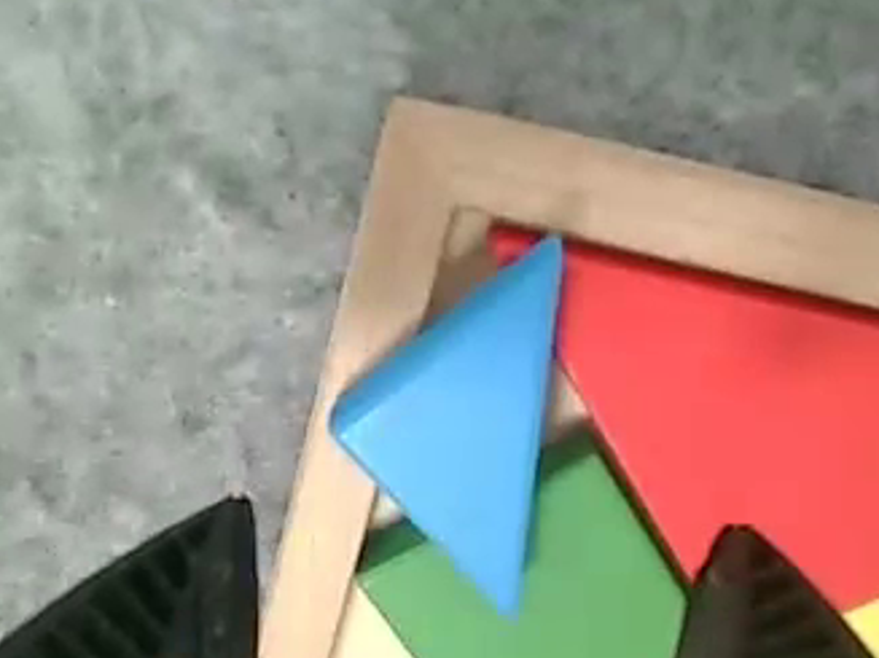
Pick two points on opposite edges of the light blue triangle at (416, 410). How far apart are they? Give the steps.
Real size ≈ 2.5 cm
Edges: (340, 399), (545, 429)
Size in pixels = √((545 - 340)² + (429 - 399)²) = 207 px
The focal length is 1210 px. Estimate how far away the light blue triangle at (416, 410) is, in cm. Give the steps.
Distance from the camera = focal length × real size / size in pixels = 1210 × 2.5 / 207 = 14.6 cm
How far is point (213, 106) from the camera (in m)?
0.14
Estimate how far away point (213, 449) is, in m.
0.16
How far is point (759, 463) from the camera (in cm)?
15.1
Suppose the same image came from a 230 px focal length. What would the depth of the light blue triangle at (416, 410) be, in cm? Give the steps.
Distance from the camera = focal length × real size / size in pixels = 230 × 2.5 / 207 = 2.8 cm
